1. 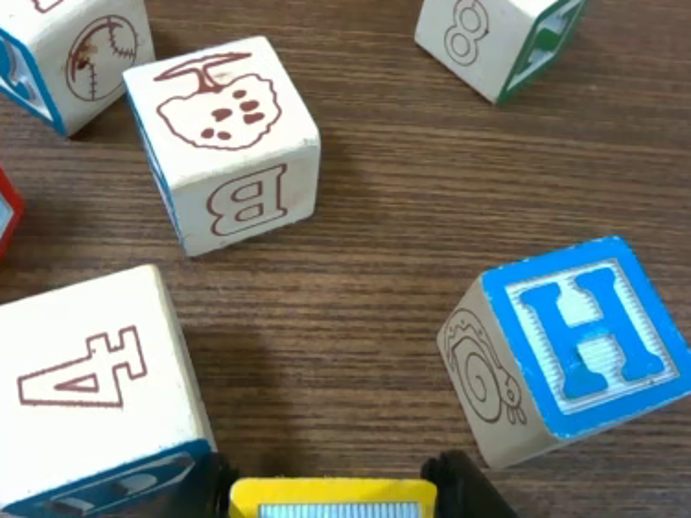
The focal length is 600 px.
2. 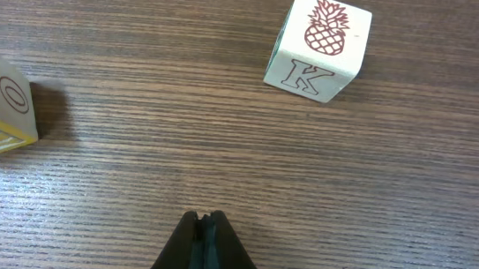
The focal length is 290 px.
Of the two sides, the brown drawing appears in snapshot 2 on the right.
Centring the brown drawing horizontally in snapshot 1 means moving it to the right.
